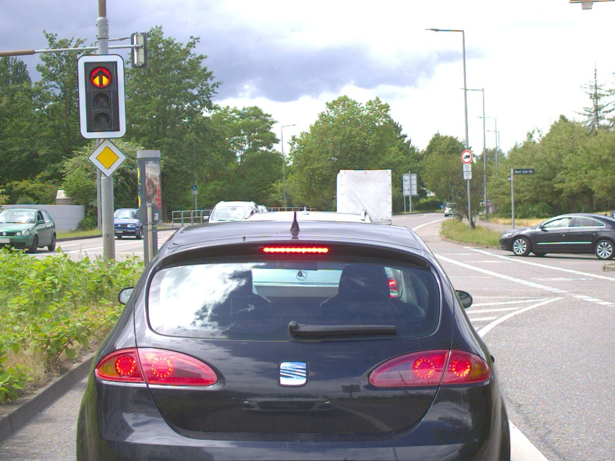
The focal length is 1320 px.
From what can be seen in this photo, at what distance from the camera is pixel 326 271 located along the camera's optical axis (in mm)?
5245

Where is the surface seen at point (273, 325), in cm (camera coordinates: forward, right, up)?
(544, -14, -39)

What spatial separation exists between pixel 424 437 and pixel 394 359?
1.01 ft

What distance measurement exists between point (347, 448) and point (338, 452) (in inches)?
1.7

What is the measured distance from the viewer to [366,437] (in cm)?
482

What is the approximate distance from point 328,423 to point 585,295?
730 inches

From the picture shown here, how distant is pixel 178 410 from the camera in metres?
4.86

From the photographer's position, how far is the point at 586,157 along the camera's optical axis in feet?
262

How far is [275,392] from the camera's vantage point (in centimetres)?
477

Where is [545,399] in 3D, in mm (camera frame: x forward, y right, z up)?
(10669, 1924, -1360)

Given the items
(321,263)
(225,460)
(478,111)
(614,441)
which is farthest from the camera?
(478,111)

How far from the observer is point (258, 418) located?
4.76m

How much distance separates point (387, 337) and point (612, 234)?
1415 inches

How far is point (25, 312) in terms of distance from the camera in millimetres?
13324

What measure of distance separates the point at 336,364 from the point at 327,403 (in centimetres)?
15

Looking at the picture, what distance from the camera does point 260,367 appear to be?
16.3ft

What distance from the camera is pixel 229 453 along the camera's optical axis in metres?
4.74

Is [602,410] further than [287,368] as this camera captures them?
Yes

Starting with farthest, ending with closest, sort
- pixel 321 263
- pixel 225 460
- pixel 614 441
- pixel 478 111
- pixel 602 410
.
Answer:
1. pixel 478 111
2. pixel 602 410
3. pixel 614 441
4. pixel 321 263
5. pixel 225 460

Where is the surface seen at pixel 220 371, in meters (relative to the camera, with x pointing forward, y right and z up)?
(4.93, -0.33, -0.53)

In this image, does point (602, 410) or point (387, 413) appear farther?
point (602, 410)

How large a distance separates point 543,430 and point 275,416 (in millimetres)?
4848
